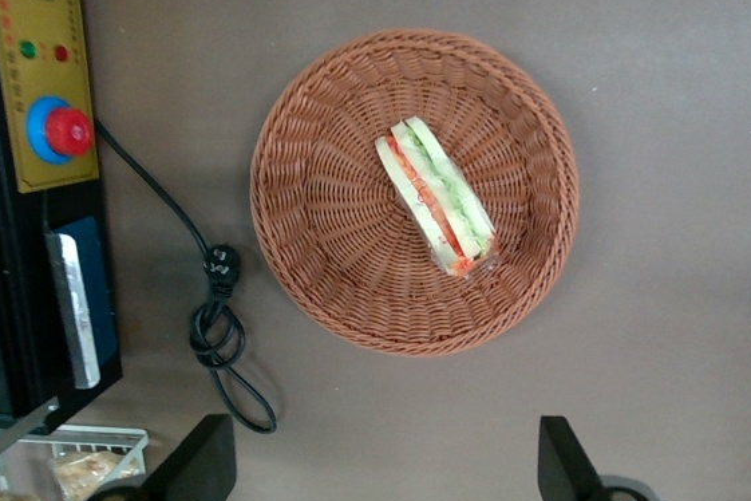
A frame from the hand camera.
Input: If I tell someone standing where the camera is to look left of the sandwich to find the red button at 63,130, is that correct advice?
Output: yes
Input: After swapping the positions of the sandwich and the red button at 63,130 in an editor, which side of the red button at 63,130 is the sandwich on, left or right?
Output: left
